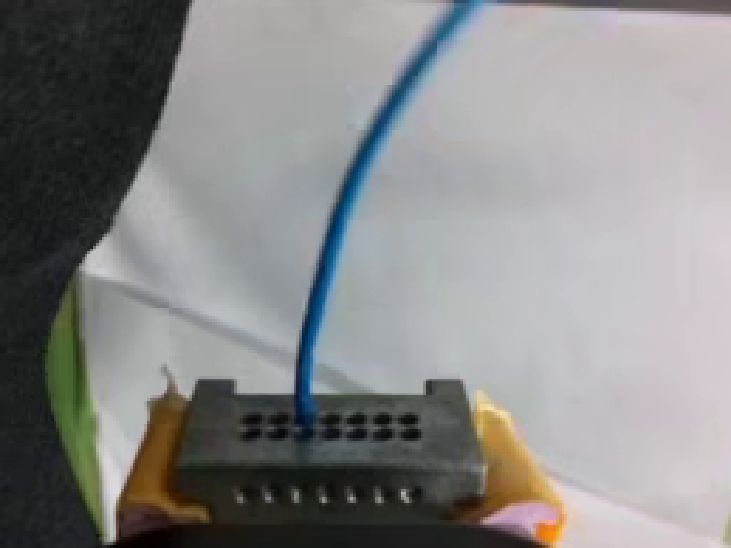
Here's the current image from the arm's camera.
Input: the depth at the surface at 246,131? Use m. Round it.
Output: 0.42 metres
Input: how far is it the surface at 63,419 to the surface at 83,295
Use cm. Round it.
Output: 10 centimetres
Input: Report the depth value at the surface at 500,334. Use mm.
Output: 382 millimetres
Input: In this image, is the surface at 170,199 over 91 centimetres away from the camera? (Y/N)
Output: N
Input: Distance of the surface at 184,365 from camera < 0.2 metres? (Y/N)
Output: N
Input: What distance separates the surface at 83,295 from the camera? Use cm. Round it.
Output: 51 centimetres
